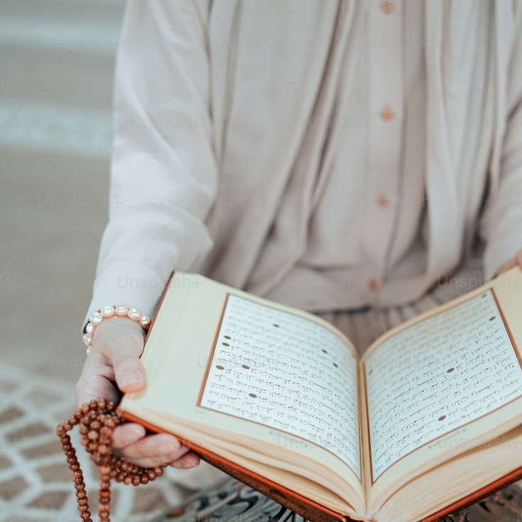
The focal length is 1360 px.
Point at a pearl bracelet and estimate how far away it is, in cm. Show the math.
Location: (110, 314)
Edge pixels: (84, 329), (149, 316)
Size in the image = √((149 - 84)² + (329 - 316)²) = 66 px
True size ≈ 4.6 cm
Distance = focal length × true size / size in the image = 1360 × 4.6 / 66 = 94.8 cm
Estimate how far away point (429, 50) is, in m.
1.050
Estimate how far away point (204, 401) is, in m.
0.844
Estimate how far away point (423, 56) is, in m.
1.079
